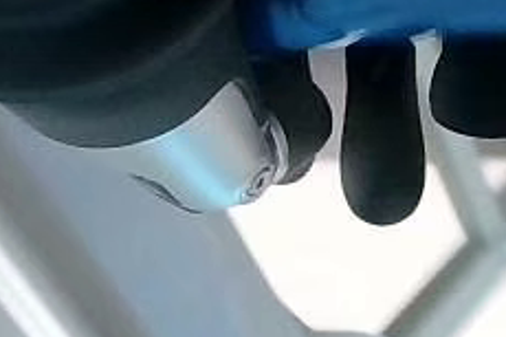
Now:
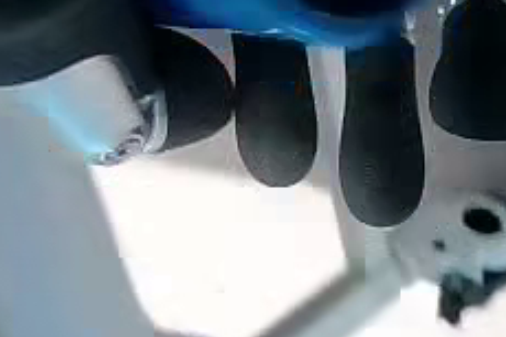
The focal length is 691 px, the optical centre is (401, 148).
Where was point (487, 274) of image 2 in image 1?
out of view
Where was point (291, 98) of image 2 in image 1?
moved
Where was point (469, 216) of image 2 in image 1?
out of view
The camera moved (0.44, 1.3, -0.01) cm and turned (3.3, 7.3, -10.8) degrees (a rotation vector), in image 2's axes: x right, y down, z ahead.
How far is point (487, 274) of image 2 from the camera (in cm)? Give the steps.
Match in image 1: out of view, so can't triangulate
Depth ≈ 73.1 cm
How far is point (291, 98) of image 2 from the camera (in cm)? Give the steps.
Match in image 1: it moved, so can't triangulate
Depth ≈ 12.9 cm
